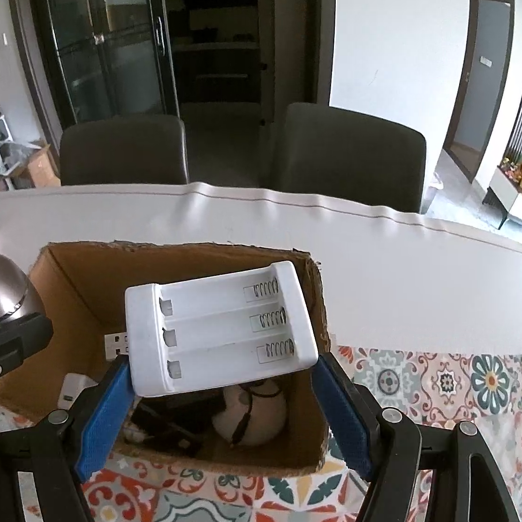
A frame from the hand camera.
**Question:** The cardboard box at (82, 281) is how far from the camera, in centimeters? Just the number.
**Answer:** 26.1

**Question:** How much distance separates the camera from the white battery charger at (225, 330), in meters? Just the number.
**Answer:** 0.117

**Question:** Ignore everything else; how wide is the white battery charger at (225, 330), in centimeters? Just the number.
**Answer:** 4.6

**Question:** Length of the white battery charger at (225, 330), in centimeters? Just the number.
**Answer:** 7.2

